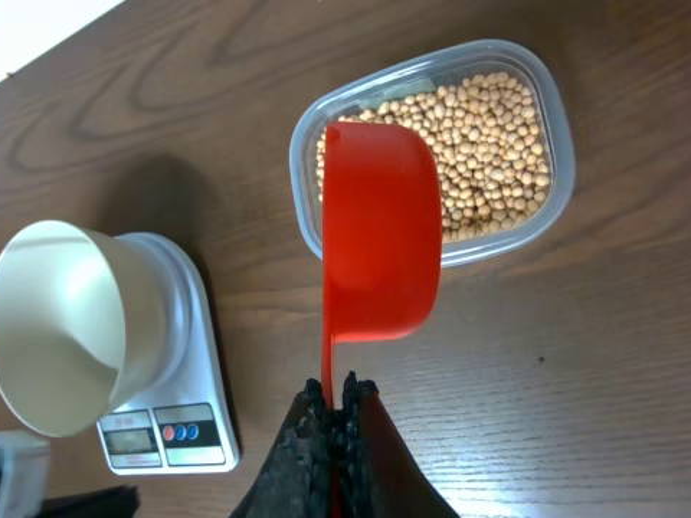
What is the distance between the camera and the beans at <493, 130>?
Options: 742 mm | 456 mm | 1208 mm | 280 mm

280 mm

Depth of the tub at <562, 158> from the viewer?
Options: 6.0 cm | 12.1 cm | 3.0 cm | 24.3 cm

24.3 cm

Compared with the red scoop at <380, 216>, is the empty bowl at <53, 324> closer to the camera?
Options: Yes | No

No

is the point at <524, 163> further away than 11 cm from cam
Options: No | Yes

Yes

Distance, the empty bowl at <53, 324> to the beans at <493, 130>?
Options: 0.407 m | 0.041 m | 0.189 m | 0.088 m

0.407 m

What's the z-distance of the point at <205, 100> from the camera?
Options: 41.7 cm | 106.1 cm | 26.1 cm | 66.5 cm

41.7 cm

